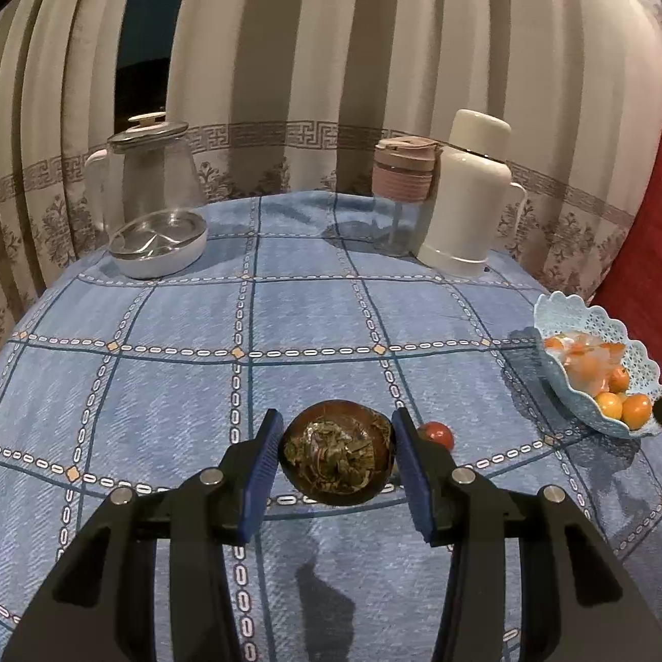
the pink-capped bottle range from camera (centimeters): 39
the round brown fruit_width (centimeters): 4
farther one between the round brown fruit and the metal lid: metal lid
Distance (the pink-capped bottle at (x=402, y=199), the metal lid at (x=156, y=242)) (centimeters): 34
